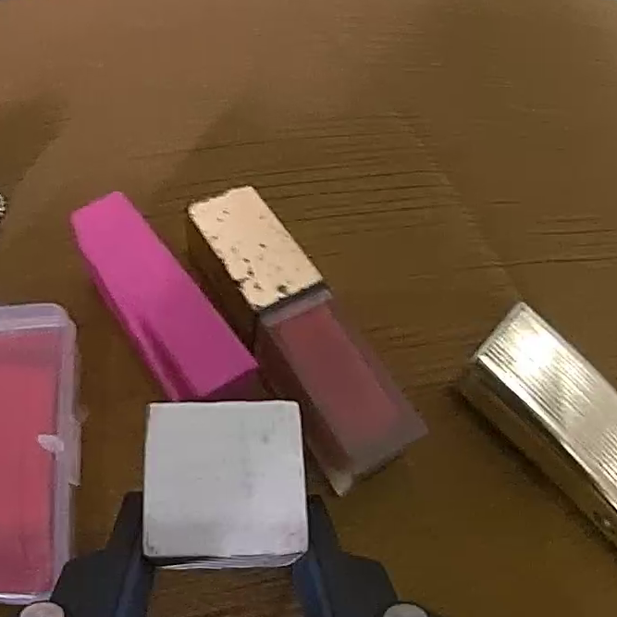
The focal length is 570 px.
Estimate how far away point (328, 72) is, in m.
0.218
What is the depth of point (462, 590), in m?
0.125
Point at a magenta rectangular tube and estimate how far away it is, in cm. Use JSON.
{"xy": [158, 297], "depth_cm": 13.3}
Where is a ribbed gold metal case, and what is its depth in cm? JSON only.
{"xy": [588, 436], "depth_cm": 12.5}
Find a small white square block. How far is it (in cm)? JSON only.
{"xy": [225, 477], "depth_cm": 10.2}
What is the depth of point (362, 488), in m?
0.138
